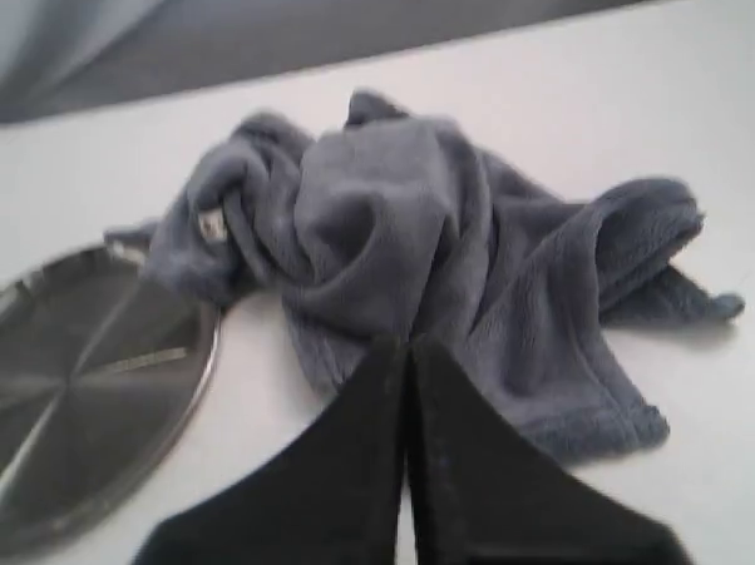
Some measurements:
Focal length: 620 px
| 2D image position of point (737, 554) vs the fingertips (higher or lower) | Lower |
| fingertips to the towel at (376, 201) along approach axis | 25cm |
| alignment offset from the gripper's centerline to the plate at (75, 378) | Left: 24cm / down: 19cm |
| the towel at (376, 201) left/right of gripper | Left |
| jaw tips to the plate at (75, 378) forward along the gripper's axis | 30cm |
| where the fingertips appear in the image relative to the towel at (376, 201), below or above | Below |
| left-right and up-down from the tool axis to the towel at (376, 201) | Left: 1cm / down: 3cm |
